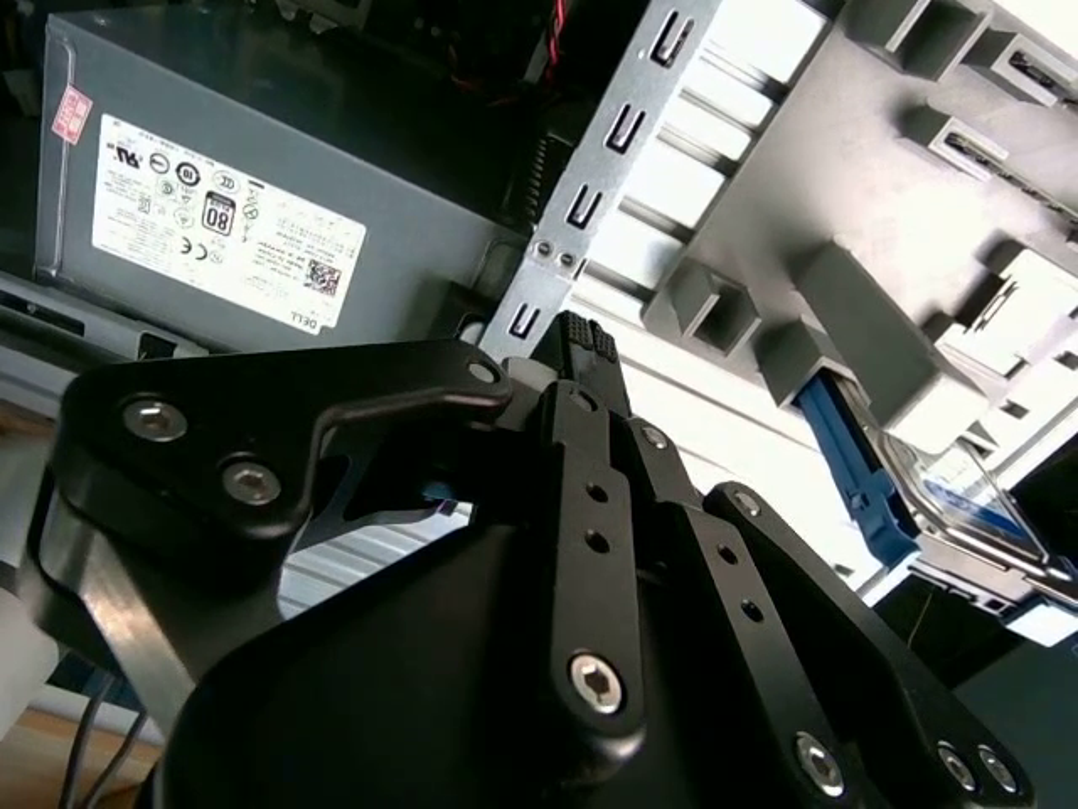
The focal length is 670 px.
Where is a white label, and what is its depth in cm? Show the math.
Pixel: (177, 211)
Edges: (96, 179), (347, 282)
Size in the image = sqrt((347 - 96)**2 + (282 - 179)**2) = 271 px
True size ~ 7.7 cm
Distance from the camera = focal length * true size / size in the image = 670 * 7.7 / 271 = 19.0 cm
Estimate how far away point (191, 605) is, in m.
0.068
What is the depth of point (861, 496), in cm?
28.4
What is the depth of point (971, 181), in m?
0.329
